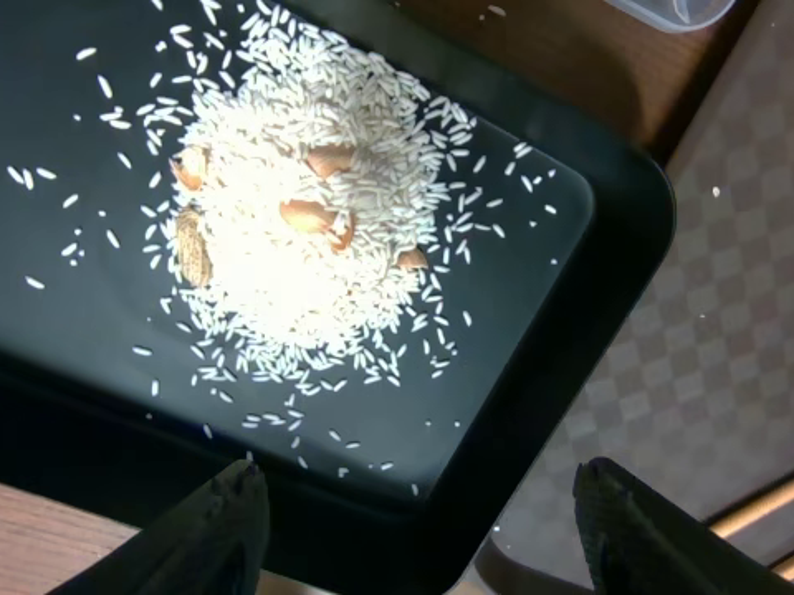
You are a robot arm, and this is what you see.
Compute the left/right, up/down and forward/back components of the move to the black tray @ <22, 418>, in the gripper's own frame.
Left: 143 millimeters, down: 52 millimeters, forward: 83 millimeters
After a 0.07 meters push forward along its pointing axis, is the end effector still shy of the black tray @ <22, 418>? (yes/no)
Yes
